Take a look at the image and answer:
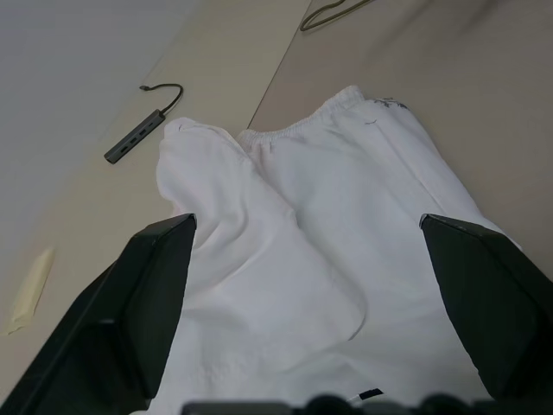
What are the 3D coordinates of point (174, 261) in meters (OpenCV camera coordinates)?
(-0.025, 0.013, 0.085)

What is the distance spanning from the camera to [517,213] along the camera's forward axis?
0.616 feet

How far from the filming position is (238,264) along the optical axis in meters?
0.253

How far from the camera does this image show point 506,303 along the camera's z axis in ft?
0.222

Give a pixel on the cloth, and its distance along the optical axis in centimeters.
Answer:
[302,250], 22.7 centimeters

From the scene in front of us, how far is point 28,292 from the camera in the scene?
449mm

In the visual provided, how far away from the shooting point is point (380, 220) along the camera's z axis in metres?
0.216

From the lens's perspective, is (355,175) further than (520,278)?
Yes

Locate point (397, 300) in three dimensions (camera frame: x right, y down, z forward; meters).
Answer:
(0.065, 0.049, 0.183)

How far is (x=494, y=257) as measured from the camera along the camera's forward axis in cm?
7.2

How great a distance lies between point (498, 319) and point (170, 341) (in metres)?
0.073

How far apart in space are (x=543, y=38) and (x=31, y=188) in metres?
0.664

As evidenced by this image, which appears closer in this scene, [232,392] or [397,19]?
[232,392]

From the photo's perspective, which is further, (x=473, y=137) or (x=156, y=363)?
(x=473, y=137)

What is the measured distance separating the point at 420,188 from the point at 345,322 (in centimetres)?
9.9

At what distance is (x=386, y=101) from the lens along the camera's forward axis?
0.902ft

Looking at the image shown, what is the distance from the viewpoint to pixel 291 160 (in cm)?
29.9

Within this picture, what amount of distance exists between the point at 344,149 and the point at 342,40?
0.211m
